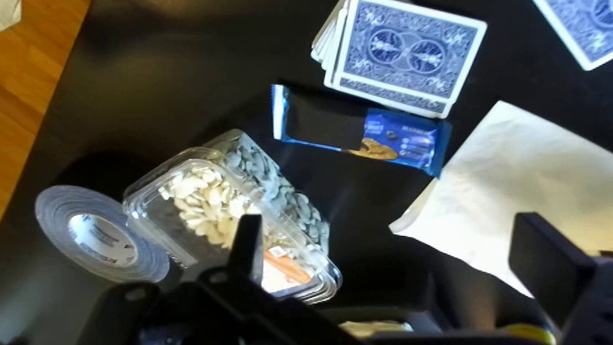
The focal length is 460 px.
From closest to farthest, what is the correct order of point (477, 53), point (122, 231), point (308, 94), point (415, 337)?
1. point (415, 337)
2. point (477, 53)
3. point (308, 94)
4. point (122, 231)

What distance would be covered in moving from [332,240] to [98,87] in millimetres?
269

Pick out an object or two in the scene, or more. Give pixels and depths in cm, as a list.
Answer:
- tape roll (97, 235): 51.3 cm
- paper napkin (553, 178): 36.3 cm

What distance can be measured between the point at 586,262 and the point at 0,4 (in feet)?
1.340

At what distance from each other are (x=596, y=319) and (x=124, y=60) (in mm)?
391

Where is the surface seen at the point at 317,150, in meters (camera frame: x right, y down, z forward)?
(0.009, -0.019, 0.406)

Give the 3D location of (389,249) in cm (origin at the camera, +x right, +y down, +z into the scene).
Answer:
(8.3, 7.7, 46.5)

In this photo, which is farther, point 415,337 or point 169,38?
point 169,38

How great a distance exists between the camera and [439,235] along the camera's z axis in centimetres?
43.3

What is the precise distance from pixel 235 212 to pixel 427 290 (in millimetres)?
213

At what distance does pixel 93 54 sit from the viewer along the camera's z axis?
0.401 m

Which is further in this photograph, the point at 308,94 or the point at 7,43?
the point at 7,43

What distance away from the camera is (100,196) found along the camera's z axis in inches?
17.98

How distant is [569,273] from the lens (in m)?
0.128

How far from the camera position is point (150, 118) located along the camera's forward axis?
17.02 inches

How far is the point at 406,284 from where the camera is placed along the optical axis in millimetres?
473

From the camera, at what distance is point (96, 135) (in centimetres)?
46.5

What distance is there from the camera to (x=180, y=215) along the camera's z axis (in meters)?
0.408
